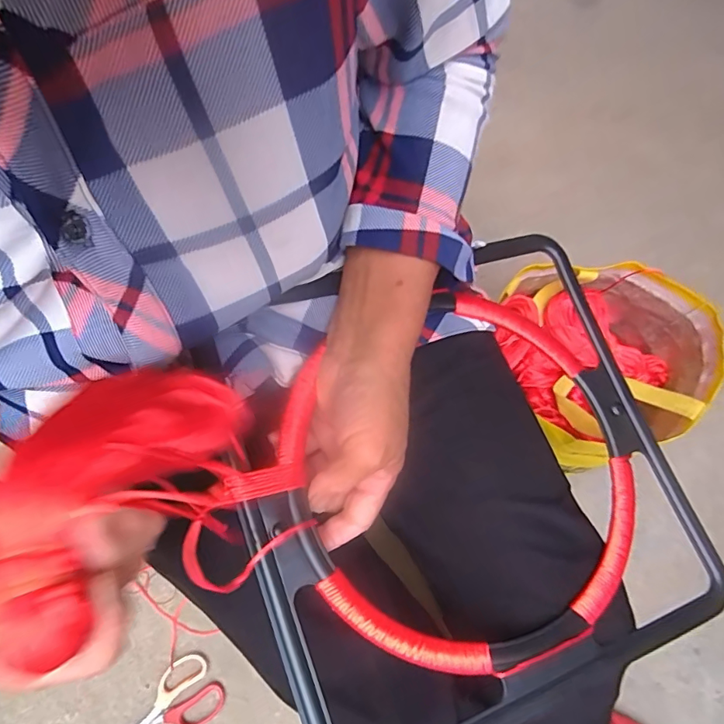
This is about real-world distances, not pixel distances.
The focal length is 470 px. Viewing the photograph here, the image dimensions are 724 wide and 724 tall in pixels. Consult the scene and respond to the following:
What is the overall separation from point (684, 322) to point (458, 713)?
0.491 m

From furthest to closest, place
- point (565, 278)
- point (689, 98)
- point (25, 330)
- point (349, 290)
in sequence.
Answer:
point (689, 98) → point (565, 278) → point (349, 290) → point (25, 330)

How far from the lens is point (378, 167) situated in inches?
12.65

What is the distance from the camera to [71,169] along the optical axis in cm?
19.6

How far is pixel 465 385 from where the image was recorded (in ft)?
1.230

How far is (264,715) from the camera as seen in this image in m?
0.569

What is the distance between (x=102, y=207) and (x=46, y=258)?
0.037 m

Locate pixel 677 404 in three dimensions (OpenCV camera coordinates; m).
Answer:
(0.331, 0.050, 0.509)

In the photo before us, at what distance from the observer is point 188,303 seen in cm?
25.1

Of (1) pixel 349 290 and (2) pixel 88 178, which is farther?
(1) pixel 349 290

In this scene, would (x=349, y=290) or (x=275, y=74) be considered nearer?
(x=275, y=74)

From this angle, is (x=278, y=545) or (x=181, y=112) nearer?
(x=181, y=112)

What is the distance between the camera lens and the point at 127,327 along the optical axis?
241 mm

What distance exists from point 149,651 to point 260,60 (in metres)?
0.704

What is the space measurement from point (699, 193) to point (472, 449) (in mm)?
1108

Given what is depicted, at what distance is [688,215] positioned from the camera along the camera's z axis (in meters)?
1.138

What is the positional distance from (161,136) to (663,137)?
4.528 ft

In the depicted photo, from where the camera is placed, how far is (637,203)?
1.245 metres

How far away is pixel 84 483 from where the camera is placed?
0.186 metres

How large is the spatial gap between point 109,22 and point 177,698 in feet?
2.324

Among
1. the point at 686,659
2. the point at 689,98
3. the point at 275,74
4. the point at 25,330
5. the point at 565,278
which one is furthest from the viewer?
the point at 689,98

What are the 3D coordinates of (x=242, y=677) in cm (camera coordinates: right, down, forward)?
(-16.2, 42.7, 58.8)

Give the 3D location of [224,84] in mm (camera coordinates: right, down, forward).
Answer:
(-54, -106, 196)
